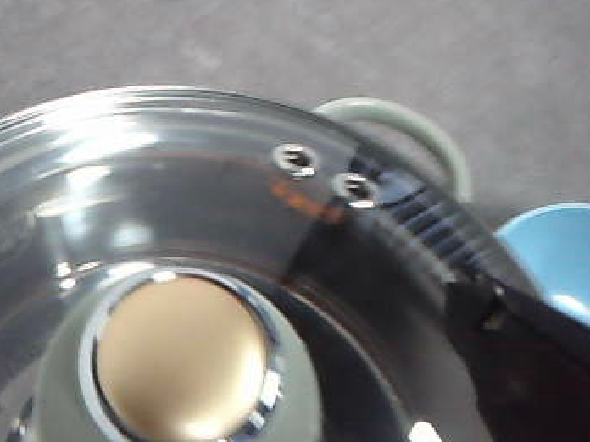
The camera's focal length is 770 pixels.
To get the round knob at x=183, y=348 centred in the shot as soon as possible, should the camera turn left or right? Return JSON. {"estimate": "left"}
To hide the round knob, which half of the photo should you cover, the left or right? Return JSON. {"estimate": "left"}
